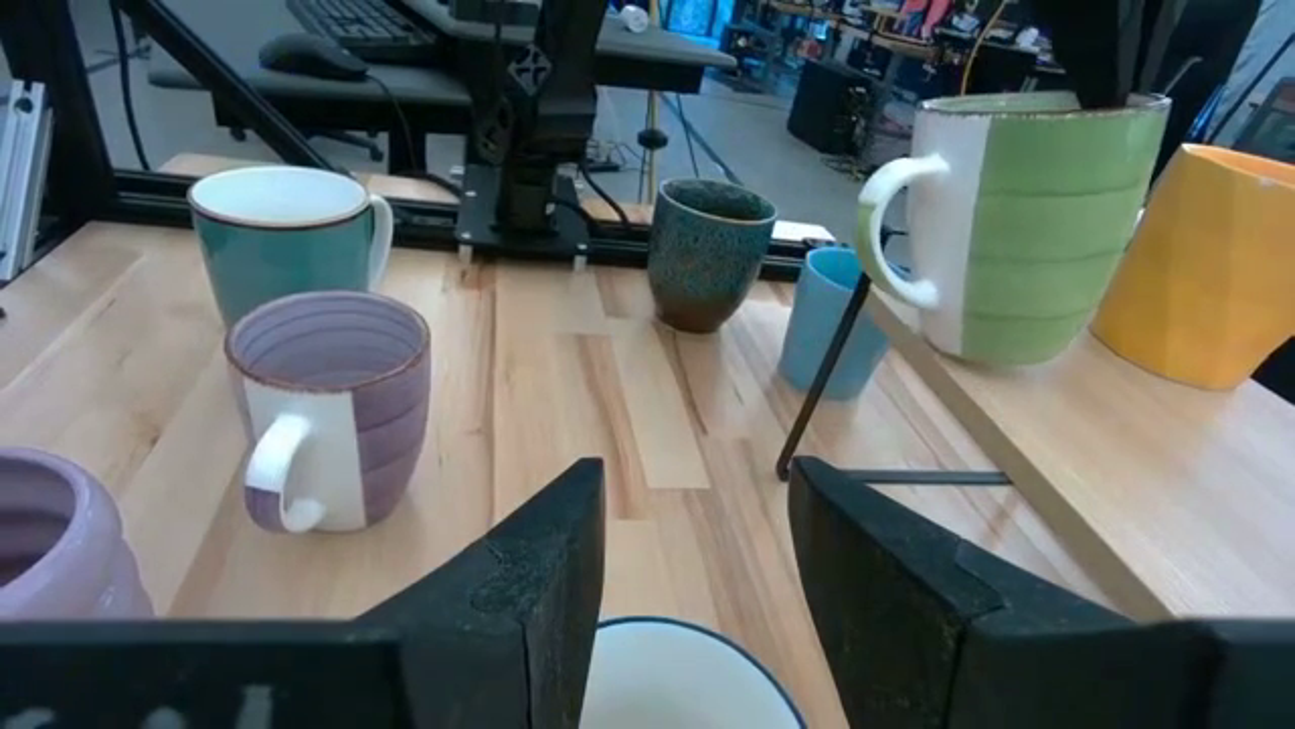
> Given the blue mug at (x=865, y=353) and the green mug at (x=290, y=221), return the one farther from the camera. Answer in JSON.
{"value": "blue mug"}
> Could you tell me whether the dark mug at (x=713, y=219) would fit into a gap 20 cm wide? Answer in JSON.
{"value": true}
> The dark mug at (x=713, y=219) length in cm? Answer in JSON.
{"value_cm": 13.0}
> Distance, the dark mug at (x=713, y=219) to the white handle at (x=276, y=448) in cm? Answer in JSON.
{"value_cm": 34.5}
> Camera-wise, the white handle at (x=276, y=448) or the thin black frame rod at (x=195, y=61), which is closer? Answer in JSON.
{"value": "white handle"}
